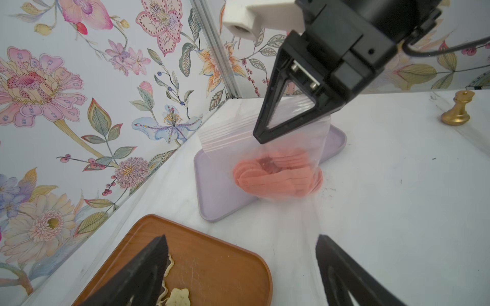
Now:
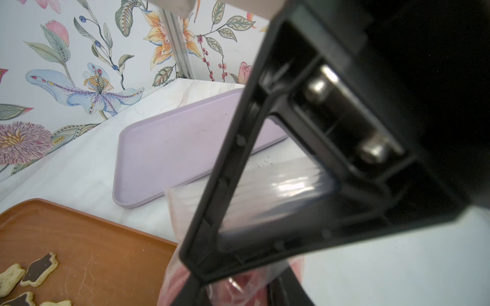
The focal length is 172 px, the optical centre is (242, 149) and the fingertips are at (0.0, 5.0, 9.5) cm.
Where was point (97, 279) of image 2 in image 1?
[201, 276]
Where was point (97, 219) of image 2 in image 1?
[192, 230]
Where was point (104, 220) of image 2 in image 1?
[197, 231]
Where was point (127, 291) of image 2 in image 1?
[223, 287]
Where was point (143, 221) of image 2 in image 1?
[224, 233]
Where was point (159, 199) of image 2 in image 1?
[233, 214]
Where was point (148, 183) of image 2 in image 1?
[223, 200]
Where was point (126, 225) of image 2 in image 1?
[213, 235]
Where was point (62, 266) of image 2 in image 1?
[177, 264]
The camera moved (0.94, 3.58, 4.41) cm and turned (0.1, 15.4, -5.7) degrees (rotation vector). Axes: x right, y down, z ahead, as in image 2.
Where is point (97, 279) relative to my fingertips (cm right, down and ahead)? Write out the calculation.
Same point in image 1: (201, 276)
Lens distortion: small
Corrected for the turn = (201, 276) rotated by (-0.1, -15.4, 5.7) degrees = (133, 284)
Parallax in x = 133 − 97 = 36 px
Pixels from centre = 133 − 242 = -109 px
Depth = (focal length × move right − pixels from centre × move ahead) / parallax = (172 × 0.94 − (-109) × 4.41) / 36 = (161.68 − (-480.69)) / 36 = 642.37 / 36 = 17.8 cm
Right of the camera ≈ -15.0 cm
Down from the camera ≈ 12.7 cm
Offset = (right, down, depth) − fingertips = (-15.0, 12.7, 17.8) − (0.0, 5.0, 9.5) = (-15.0, 7.7, 8.3) cm
Would the fingertips close on that exact spot? no
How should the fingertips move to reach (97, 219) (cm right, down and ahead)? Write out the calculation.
Same point in image 1: (192, 230)
Lens distortion: small
Corrected for the turn = (192, 230) rotated by (-0.1, -15.4, 5.7) degrees = (127, 233)
Parallax in x = 127 − 97 = 30 px
Pixels from centre = 127 − 242 = -115 px
Depth = (focal length × move right − pixels from centre × move ahead) / parallax = (172 × 0.94 − (-115) × 4.41) / 30 = (161.68 − (-507.15)) / 30 = 668.83 / 30 = 22.3 cm
Right of the camera ≈ -18.9 cm
Down from the camera ≈ 8.6 cm
Offset = (right, down, depth) − fingertips = (-18.9, 8.6, 22.3) − (0.0, 5.0, 9.5) = (-18.9, 3.6, 12.8) cm
Would the fingertips close on that exact spot? no
